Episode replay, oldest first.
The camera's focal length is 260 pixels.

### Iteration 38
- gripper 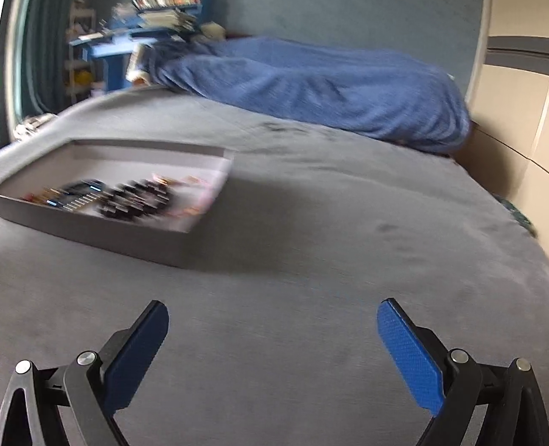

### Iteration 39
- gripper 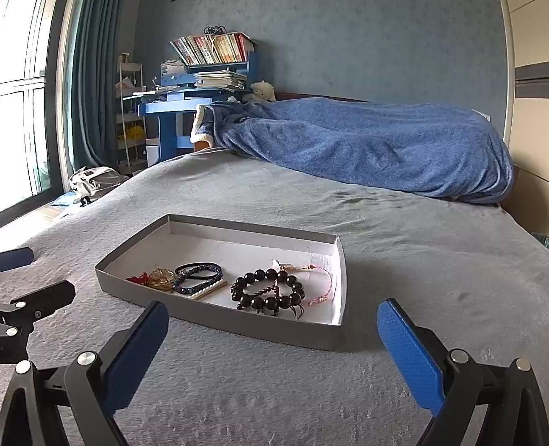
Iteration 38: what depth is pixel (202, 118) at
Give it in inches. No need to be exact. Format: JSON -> {"result_in": 24}
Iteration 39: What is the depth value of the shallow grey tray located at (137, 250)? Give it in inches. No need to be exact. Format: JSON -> {"result_in": 14}
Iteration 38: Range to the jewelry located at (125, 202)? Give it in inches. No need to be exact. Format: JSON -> {"result_in": 10}
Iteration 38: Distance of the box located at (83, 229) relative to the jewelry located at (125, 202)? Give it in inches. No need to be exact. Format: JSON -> {"result_in": 3}
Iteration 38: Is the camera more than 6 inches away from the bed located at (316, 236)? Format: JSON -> {"result": true}
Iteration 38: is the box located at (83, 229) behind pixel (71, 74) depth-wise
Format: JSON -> {"result": false}
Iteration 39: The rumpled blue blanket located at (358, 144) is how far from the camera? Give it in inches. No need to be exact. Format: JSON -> {"result_in": 37}
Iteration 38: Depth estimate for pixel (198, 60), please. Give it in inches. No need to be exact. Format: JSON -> {"result_in": 35}
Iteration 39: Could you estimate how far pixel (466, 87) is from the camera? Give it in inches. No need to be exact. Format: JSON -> {"result_in": 50}
